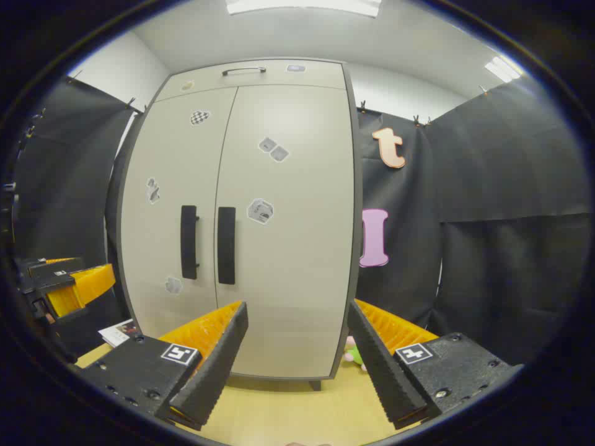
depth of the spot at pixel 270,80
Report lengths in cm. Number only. 35.5
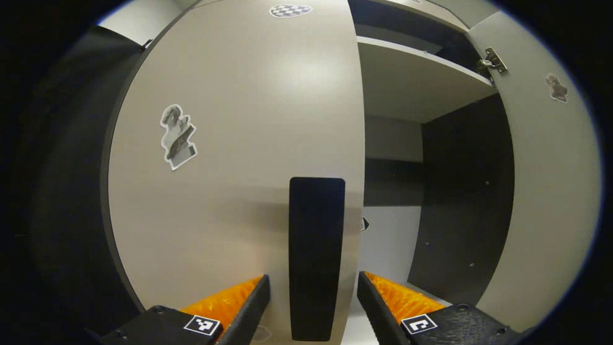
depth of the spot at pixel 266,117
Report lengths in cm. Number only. 12.6
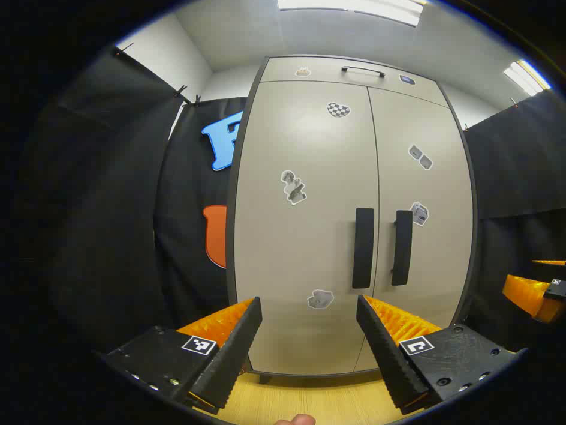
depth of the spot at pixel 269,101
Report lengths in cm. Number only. 30.9
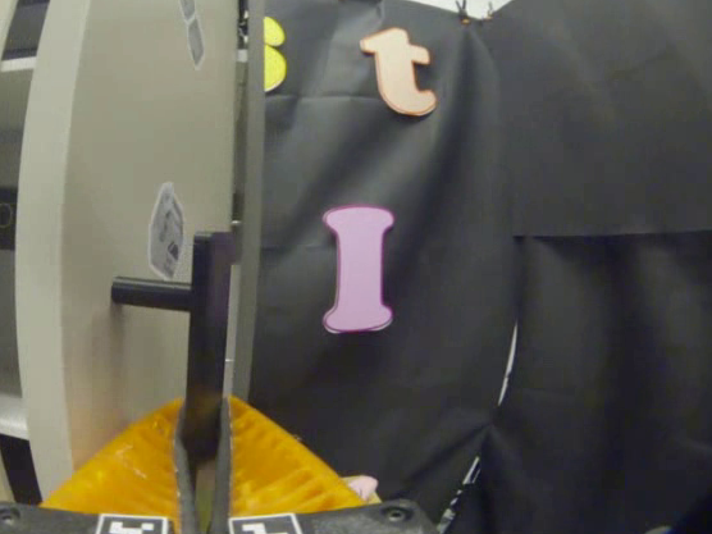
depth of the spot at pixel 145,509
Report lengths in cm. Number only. 7.4
